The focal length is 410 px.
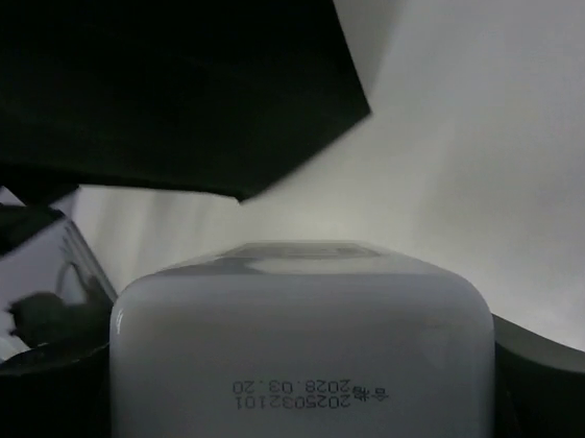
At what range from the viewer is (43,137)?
28.4 cm

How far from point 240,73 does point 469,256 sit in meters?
0.222

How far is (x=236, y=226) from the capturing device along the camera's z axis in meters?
0.549

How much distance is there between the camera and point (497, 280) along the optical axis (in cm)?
30.2

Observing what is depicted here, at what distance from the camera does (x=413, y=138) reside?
1.184ft

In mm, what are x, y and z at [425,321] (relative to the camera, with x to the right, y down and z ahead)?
(25, 20, 76)

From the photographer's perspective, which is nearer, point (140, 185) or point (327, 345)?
point (327, 345)

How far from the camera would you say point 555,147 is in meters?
0.278

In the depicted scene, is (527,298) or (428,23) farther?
(428,23)

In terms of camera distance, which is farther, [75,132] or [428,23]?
[428,23]

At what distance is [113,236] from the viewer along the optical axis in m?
0.869

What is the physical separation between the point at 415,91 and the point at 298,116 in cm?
10.8

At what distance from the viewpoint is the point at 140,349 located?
0.076 metres

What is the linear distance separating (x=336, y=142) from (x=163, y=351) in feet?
1.216

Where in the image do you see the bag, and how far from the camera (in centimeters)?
(159, 66), 25.7 centimeters

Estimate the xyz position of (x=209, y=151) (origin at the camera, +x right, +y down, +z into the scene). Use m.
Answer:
(-0.072, -0.058, 0.357)

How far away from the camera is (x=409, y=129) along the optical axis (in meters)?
0.364
